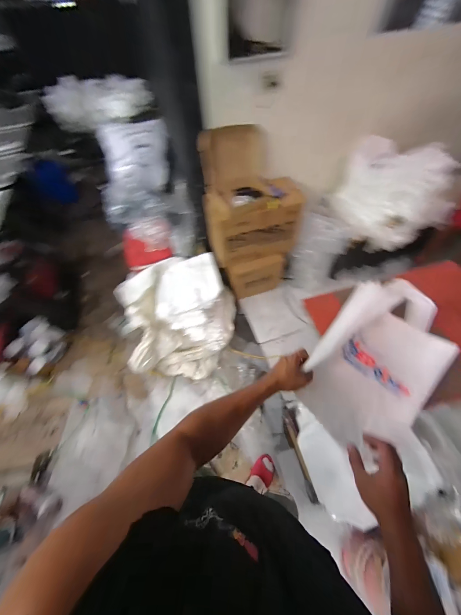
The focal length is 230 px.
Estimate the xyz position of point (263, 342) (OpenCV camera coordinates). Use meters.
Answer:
(0.226, 0.244, 1.570)

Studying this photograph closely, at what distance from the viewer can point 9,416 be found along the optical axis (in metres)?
1.45

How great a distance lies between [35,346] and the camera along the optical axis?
153.6 cm

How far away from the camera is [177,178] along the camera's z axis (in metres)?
2.08

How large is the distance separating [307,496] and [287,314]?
106.0 centimetres

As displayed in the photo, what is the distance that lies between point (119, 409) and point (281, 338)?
3.853ft

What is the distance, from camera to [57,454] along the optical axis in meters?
1.32

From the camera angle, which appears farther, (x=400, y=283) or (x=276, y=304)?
(x=276, y=304)

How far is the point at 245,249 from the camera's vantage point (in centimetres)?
146.1

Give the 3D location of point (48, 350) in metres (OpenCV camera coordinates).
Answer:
(-1.253, 0.295, 1.556)

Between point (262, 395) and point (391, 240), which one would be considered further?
point (391, 240)

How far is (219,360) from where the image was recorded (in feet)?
5.09

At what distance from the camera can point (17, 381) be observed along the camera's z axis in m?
1.50

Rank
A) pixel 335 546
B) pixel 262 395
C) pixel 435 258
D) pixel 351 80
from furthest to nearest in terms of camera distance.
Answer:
pixel 435 258 > pixel 351 80 > pixel 335 546 > pixel 262 395

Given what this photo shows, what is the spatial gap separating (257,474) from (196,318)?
3.080 ft

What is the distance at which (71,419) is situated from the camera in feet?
4.63

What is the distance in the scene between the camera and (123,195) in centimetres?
197.6

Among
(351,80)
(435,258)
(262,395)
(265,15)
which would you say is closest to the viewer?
(262,395)

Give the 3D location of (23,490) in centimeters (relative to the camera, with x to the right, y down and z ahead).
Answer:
(-103.3, 91.2, 112.8)

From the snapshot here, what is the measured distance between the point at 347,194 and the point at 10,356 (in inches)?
96.22

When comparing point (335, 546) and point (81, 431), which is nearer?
point (335, 546)

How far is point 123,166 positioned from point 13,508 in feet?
7.56

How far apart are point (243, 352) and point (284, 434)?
544 mm
